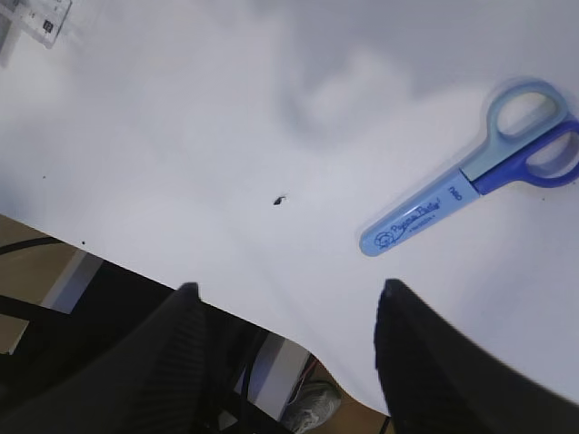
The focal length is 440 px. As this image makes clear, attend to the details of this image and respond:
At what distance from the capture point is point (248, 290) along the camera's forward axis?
28.8 cm

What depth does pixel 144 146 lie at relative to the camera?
0.858ft

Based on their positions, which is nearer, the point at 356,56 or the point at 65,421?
the point at 65,421

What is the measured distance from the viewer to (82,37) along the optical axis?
24.3cm

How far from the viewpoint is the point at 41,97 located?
26.3cm

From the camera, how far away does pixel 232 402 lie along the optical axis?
1.494 feet

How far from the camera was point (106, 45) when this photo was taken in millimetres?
242

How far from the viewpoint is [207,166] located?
0.258 m

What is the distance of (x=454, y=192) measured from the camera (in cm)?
22.5

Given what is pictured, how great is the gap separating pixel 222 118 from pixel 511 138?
14.8 cm

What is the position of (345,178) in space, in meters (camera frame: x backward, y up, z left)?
(-0.243, 0.021, -0.031)

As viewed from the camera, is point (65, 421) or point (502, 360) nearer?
point (65, 421)

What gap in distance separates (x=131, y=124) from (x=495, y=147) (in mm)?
197

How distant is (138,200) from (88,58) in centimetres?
8.5

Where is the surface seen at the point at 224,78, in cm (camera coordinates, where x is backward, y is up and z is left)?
(-23.5, 7.4, 3.5)

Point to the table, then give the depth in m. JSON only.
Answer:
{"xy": [399, 117], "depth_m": 0.224}

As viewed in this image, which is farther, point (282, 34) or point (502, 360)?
point (502, 360)

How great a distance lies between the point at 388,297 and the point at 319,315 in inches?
7.19
